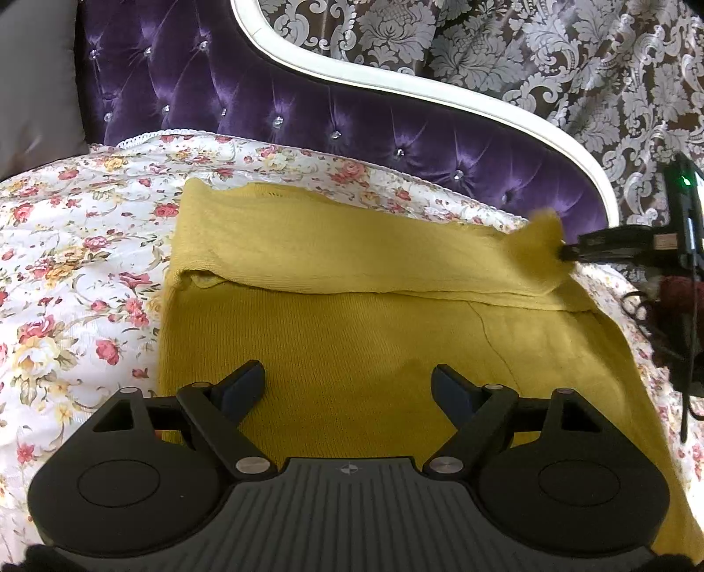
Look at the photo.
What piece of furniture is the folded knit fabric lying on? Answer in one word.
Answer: Bed
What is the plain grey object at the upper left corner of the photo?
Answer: It is a grey cushion or pillow.
Which is nearest the camera out of the patterned curtain @ (528,53) and the floral bedsheet @ (66,264)? Return JSON.
Answer: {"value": "floral bedsheet"}
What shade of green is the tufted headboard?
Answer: The tufted headboard is not green; it is purple.
